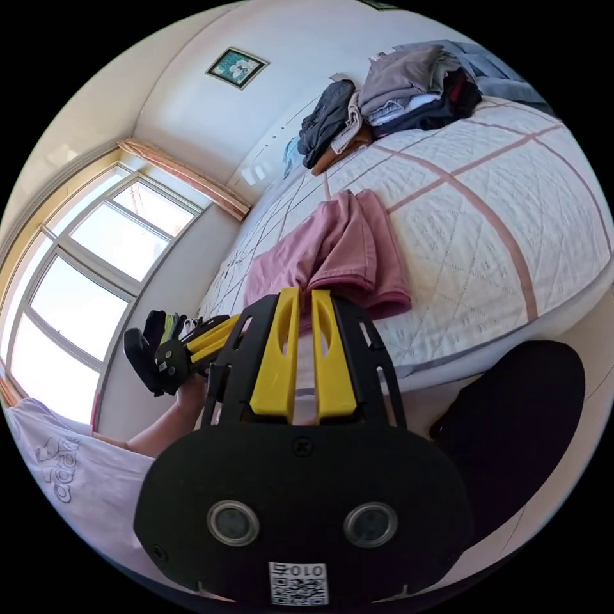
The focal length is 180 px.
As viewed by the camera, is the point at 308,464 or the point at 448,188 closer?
the point at 308,464

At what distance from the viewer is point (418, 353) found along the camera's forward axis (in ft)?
0.534

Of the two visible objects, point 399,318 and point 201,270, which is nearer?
point 399,318

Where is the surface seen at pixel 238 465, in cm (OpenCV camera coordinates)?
(-2.0, 4.5, 3.9)

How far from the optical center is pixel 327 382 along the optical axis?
70mm

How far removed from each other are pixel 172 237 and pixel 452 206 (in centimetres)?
229.7

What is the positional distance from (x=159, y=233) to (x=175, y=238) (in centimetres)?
23.8

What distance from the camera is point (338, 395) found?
6.5 centimetres

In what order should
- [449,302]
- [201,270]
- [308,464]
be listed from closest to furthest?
[308,464]
[449,302]
[201,270]

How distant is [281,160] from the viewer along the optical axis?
5.505 feet

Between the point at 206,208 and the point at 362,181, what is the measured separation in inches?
91.43

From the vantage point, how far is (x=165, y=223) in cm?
153.5

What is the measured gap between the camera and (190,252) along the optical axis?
1521 mm

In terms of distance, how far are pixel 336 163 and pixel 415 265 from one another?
0.642 metres

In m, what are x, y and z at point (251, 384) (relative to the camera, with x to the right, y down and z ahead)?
(-0.023, 0.029, 0.067)

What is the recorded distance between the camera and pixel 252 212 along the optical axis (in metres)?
1.863

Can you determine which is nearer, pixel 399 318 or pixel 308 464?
pixel 308 464

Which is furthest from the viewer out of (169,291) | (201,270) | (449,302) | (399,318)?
(201,270)

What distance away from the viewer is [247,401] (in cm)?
6.2

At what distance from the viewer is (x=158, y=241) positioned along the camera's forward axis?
1446 mm

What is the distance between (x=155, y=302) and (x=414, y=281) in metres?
1.710

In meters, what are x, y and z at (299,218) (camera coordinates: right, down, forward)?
(-0.024, -0.272, 0.476)

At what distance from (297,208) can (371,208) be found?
416mm
